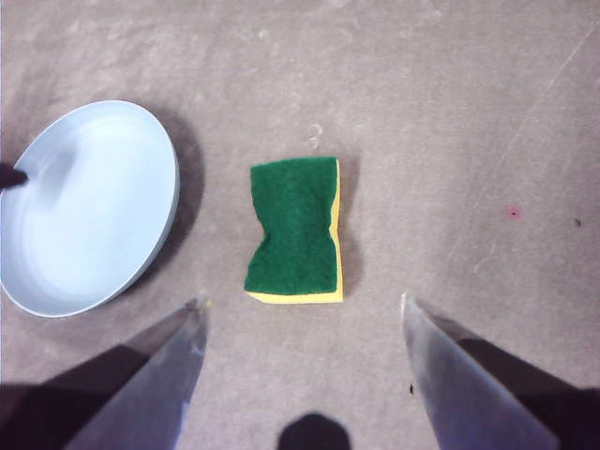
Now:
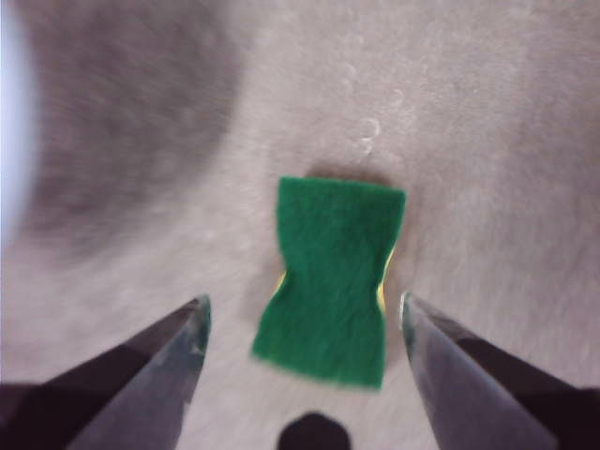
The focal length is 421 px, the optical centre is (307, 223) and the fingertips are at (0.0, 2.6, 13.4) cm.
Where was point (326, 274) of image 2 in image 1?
[288, 222]
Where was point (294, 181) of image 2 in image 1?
[259, 167]
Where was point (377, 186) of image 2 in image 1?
[316, 156]
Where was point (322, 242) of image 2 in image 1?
[282, 201]
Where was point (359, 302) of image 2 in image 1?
[313, 235]
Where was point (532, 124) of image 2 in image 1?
[426, 101]
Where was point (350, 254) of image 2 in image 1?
[302, 205]
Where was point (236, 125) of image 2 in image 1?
[223, 149]
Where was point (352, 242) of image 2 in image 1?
[303, 197]
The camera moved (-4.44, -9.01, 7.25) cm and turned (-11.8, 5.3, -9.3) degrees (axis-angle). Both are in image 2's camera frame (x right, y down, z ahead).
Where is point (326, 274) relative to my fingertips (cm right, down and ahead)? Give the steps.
Same point in image 1: (288, 222)
Lens distortion: small
Without the rotation = (288, 222) rotated by (11.8, -5.3, 9.3) degrees = (255, 128)
Disparity in y = 128 − 274 = -146 px
Pixels from centre = 128 − 223 = -95 px
Depth = (focal length × move down − pixels from centre × move ahead) ÷ disparity = (421 × (-9.01) − (-95) × 7.25) ÷ (-146) = (-3793.21 − (-688.75)) ÷ (-146) = -3104.46 ÷ (-146) = 21.3 cm
Right of the camera = (x − centre x) × depth ÷ focal length = (326 − 307) × 21.3 ÷ 421 = 1.0 cm
Down from the camera = (y − centre y) × depth ÷ focal length = (274 − 223) × 21.3 ÷ 421 = 2.6 cm
Offset = (right, down, depth) − fingertips = (1.0, 2.6, 21.3) − (0.0, 2.6, 13.4) = (1.0, 0.0, 7.9) cm
Would closing now pinch that exact spot? no
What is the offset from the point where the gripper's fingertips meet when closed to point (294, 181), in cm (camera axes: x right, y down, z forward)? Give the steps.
Same point in image 1: (259, 167)
Lens distortion: small
Without the rotation = (259, 167) rotated by (11.8, -5.3, 9.3) degrees = (233, 63)
Disparity in y = 63 − 181 = -118 px
Pixels from centre = 63 − 223 = -160 px
Depth = (focal length × move down − pixels from centre × move ahead) ÷ disparity = (421 × (-9.01) − (-160) × 7.25) ÷ (-118) = (-3793.21 − (-1160)) ÷ (-118) = -2633.21 ÷ (-118) = 22.3 cm
Right of the camera = (x − centre x) × depth ÷ focal length = (294 − 307) × 22.3 ÷ 421 = -0.7 cm
Down from the camera = (y − centre y) × depth ÷ focal length = (181 − 223) × 22.3 ÷ 421 = -2.2 cm
Offset = (right, down, depth) − fingertips = (-0.7, -2.2, 22.3) − (0.0, 2.6, 13.4) = (-0.7, -4.8, 8.9) cm
Would closing now pinch that exact spot? no
